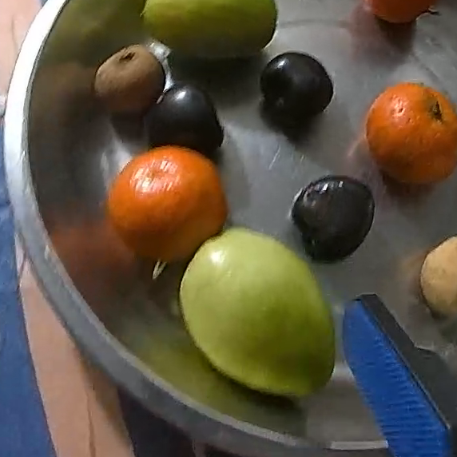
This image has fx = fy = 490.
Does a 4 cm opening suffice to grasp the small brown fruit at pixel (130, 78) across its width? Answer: yes
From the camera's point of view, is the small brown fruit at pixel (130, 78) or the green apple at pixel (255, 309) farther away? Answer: That would be the small brown fruit.
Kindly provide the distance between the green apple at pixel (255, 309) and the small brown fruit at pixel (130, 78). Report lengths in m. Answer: Somewhere around 0.093 m.
